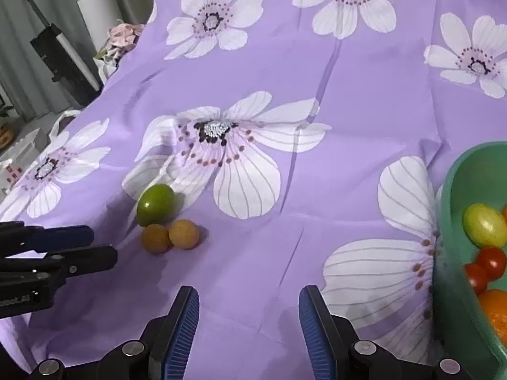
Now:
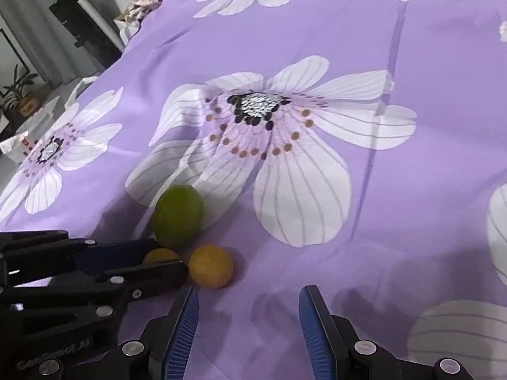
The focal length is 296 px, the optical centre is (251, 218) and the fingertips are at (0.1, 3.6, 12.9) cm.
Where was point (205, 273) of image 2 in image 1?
[179, 236]
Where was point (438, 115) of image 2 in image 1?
[353, 125]
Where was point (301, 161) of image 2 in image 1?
[245, 165]
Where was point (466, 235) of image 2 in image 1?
[363, 199]
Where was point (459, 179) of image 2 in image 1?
[359, 165]
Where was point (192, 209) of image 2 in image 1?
[170, 199]
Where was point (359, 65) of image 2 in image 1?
[294, 96]
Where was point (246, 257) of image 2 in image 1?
[208, 228]
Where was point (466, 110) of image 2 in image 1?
[377, 120]
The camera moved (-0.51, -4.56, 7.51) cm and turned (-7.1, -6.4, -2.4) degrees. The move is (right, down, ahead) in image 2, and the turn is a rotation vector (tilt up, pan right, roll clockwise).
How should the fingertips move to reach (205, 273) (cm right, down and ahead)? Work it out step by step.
Same point in image 1: (179, 236)
Lens distortion: small
With the camera's turn undone = (179, 236) rotated by (7.1, 6.4, 2.4) degrees = (213, 197)
Parallax in y = 197 - 273 = -76 px
Pixels from centre = 197 - 218 = -21 px
Depth = (focal length * move down - pixels from centre * move ahead) / parallax = (296 * (-4.56) - (-21) * 7.51) / (-76) = (-1349.76 - (-157.71)) / (-76) = -1192.05 / (-76) = 15.7 cm
Right of the camera = (x - centre x) * depth / focal length = (205 - 251) * 15.7 / 296 = -2.4 cm
Down from the camera = (y - centre y) * depth / focal length = (273 - 218) * 15.7 / 296 = 2.9 cm
Offset = (right, down, depth) - fingertips = (-2.4, 2.9, 15.7) - (0.1, 3.6, 12.9) = (-2.5, -0.7, 2.8) cm
Between the fingers? no
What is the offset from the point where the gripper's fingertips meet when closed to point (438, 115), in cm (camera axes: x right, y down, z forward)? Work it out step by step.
Same point in image 1: (353, 125)
Lens distortion: too large to triangulate
Depth by eye ~ 18.6 cm
Right of the camera ~ 14.5 cm
Down from the camera ~ -8.0 cm
Offset = (right, down, depth) - fingertips = (14.5, -8.0, 18.6) - (0.1, 3.6, 12.9) = (14.4, -11.6, 5.7) cm
Between the fingers? no
